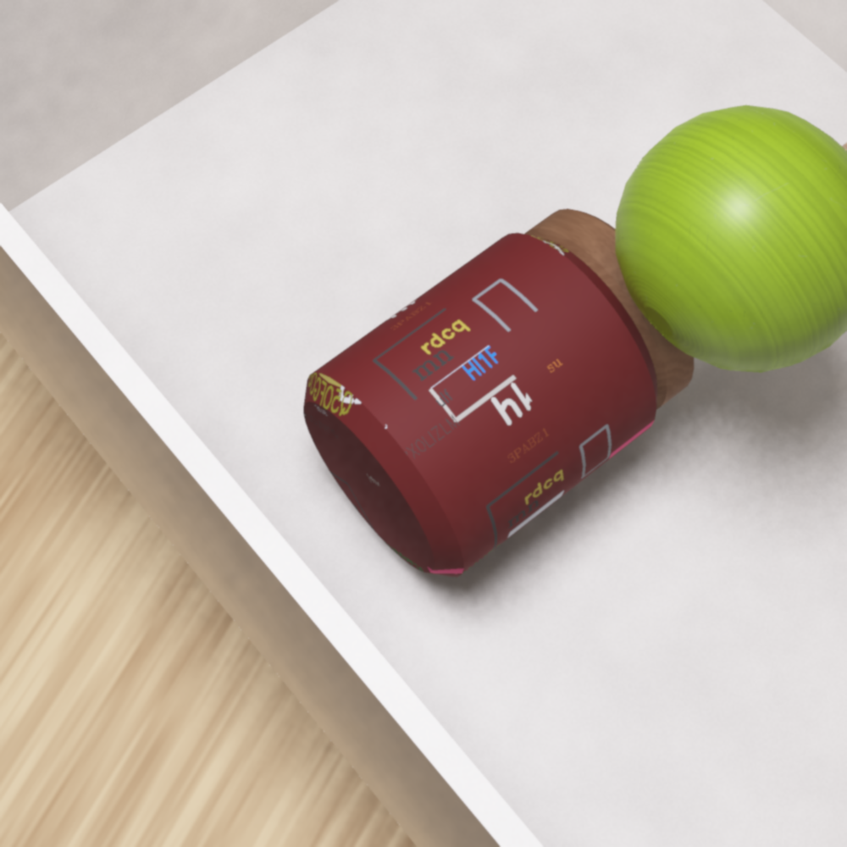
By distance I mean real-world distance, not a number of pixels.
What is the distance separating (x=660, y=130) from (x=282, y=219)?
0.450ft

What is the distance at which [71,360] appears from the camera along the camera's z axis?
1.462 feet

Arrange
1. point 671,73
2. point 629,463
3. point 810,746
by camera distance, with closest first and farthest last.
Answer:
point 810,746 → point 629,463 → point 671,73

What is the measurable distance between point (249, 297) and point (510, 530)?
0.135 meters

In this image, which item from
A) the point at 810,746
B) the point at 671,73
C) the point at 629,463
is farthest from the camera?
the point at 671,73

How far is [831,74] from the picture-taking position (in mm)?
588

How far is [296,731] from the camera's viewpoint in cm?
48.8

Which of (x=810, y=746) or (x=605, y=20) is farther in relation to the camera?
(x=605, y=20)

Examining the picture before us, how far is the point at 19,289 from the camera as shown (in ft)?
1.456

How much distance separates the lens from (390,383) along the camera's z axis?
45.3cm

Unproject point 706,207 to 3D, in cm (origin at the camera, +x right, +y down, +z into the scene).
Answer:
(7.1, -5.4, 41.2)

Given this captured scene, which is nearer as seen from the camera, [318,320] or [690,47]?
[318,320]

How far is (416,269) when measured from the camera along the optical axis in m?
0.554

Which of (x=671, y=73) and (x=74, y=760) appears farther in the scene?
(x=671, y=73)

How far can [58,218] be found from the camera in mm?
565

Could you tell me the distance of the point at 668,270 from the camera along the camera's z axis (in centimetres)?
42.1

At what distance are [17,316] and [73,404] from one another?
0.035 metres

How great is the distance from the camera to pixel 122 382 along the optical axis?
1.327ft

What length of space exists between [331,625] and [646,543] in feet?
0.530

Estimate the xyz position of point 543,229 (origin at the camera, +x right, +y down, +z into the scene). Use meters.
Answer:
(0.036, -0.058, 0.489)

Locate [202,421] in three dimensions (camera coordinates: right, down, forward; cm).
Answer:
(-7.1, -0.1, 53.0)

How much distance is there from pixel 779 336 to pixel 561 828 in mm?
157

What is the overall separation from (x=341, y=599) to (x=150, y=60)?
198 millimetres
